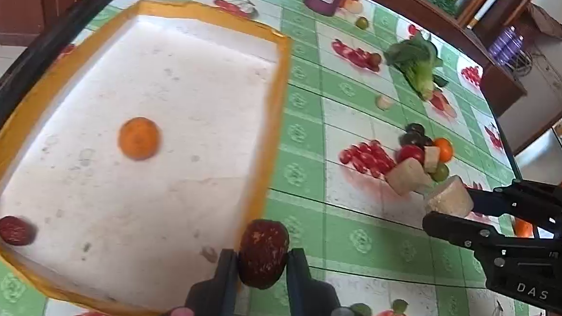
1. For my lab report, what is the width of the dark red fruit at pixel (265,240)? Tell me briefly.
Somewhere near 1.9 cm.
2. The dark red fruit at pixel (265,240) to the orange at pixel (139,137), how far? Tell me briefly.
Best guess: 13.3 cm.
3. Which has the larger depth value, the orange at pixel (139,137) or the dark red fruit at pixel (265,240)? Tell me briefly.
The orange, it's more distant.
4. What length does the dark red fruit at pixel (265,240) have? Tell me briefly.
2.8 cm end to end.
